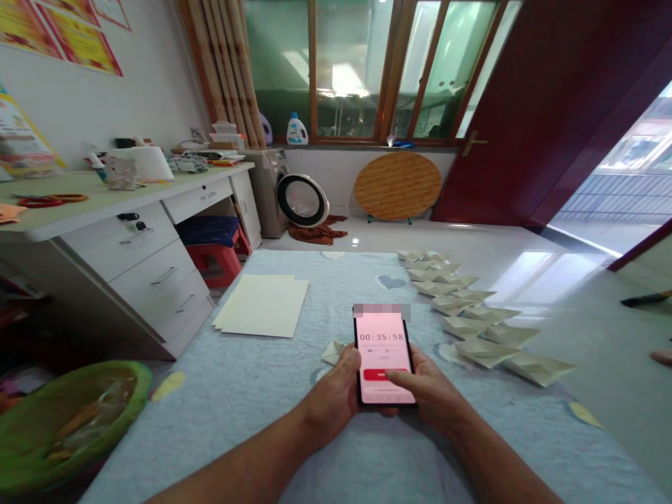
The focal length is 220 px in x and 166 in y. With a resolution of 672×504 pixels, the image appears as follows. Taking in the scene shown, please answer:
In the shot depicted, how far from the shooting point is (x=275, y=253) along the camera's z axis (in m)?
0.70

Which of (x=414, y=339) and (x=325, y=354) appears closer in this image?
(x=325, y=354)

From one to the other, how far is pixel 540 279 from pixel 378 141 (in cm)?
414.2

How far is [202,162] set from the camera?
901 millimetres

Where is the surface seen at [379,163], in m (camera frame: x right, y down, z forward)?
(0.390, -1.060, 1.949)

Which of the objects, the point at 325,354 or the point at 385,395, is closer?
the point at 385,395

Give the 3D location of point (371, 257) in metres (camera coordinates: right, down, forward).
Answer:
(0.109, 0.022, 0.681)

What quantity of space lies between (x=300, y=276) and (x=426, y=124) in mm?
2514

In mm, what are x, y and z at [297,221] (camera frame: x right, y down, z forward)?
(-302, -321, 1688)

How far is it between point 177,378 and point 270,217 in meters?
1.60

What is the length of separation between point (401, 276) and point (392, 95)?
2.15 m

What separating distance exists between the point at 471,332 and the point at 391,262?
30.4 centimetres

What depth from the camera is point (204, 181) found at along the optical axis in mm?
883

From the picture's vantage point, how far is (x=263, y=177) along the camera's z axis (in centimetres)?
149.0

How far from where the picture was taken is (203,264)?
4.975ft

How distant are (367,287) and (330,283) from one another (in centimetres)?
9.5

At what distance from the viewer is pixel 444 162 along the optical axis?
199.9 centimetres

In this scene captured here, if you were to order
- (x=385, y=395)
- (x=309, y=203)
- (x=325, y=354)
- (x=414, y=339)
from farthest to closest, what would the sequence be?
(x=309, y=203), (x=414, y=339), (x=325, y=354), (x=385, y=395)

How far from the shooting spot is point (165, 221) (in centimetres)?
69.0

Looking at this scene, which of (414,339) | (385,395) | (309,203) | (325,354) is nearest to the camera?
(385,395)

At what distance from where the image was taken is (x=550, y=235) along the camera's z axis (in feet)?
9.63

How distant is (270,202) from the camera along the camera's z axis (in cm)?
165.7
